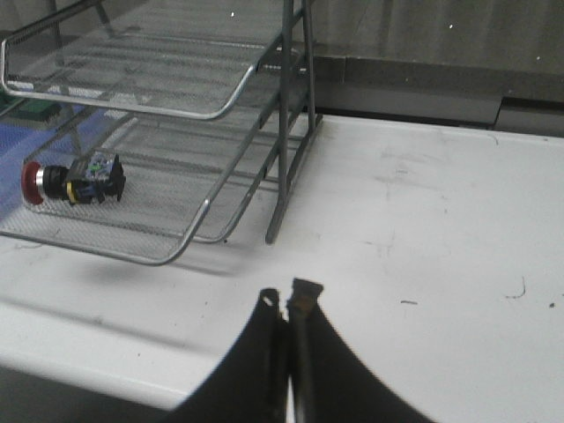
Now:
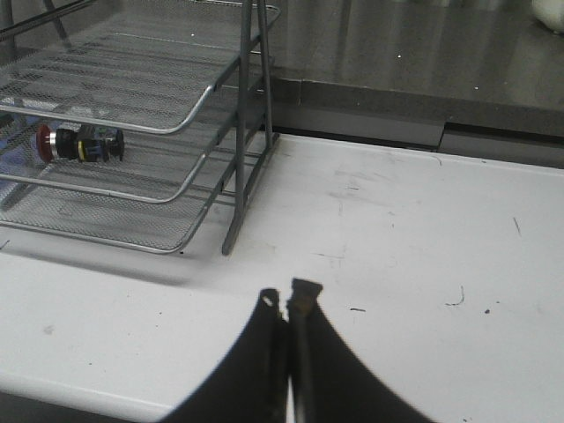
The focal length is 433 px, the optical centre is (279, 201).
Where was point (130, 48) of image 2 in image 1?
[170, 30]
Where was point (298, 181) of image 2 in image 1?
[342, 164]
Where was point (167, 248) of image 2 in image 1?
[211, 237]
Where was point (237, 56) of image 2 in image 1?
[279, 33]
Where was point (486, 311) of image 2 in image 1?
[551, 305]
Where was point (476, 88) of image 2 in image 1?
[538, 58]
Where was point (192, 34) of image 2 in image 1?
[232, 13]
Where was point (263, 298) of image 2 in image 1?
on the gripper
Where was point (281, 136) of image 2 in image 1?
[324, 117]
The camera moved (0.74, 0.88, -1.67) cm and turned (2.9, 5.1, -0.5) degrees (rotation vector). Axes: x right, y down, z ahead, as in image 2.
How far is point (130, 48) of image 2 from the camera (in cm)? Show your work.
Same point in image 1: (170, 30)
Lens distortion: small
Corrected for the turn = (170, 30) rotated by (-2.9, -5.1, 0.5) degrees = (132, 50)
Shift in x = 132 − 130 = 2 px, too small to triangulate
Depth ≈ 55.2 cm
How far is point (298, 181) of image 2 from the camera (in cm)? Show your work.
Same point in image 1: (342, 164)
Lens distortion: small
Corrected for the turn = (342, 164) rotated by (-2.9, -5.1, 0.5) degrees = (303, 187)
Shift in y = 187 − 181 = 6 px, too small to triangulate
Depth ≈ 60.9 cm
